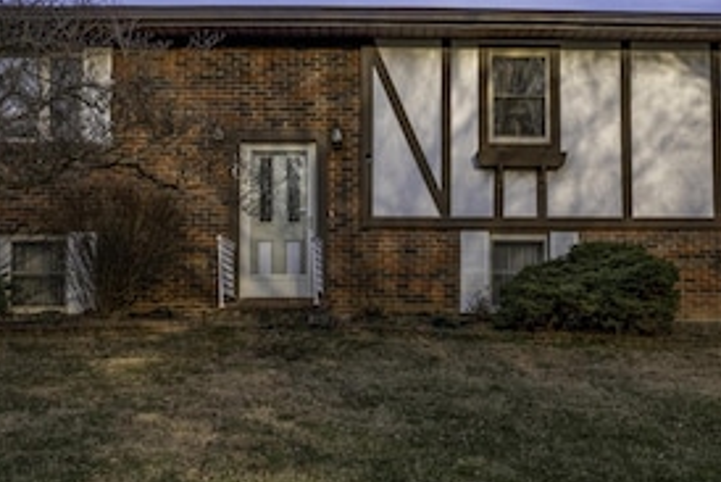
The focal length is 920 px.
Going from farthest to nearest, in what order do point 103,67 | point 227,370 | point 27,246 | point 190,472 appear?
point 27,246 > point 103,67 > point 227,370 > point 190,472

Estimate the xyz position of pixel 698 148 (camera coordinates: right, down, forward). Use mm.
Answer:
(4517, -1224, 12127)

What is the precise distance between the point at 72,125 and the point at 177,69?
4570 mm

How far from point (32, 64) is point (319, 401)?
3.42 m

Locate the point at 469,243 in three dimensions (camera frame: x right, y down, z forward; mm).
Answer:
(1427, 41, 11890)

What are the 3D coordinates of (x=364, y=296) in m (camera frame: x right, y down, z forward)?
(0.07, 0.71, 11.77)

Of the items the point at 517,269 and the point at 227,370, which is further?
the point at 517,269

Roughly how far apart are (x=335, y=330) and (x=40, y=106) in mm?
4574

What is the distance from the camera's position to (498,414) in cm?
686

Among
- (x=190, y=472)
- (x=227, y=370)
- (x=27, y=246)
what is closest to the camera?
(x=190, y=472)

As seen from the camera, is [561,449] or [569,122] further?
[569,122]

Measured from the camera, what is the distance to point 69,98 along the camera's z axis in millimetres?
7363

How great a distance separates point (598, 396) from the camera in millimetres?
7508

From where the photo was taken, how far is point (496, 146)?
39.4 feet

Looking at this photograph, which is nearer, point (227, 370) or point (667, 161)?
point (227, 370)

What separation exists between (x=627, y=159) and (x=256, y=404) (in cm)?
700

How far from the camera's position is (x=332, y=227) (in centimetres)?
1187

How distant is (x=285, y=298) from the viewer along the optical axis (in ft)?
39.5

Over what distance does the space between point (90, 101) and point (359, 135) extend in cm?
499

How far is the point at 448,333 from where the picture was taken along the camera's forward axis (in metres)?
10.6

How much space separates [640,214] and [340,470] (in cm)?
776

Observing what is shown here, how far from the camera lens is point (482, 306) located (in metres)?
11.6

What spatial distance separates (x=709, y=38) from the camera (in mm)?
11961
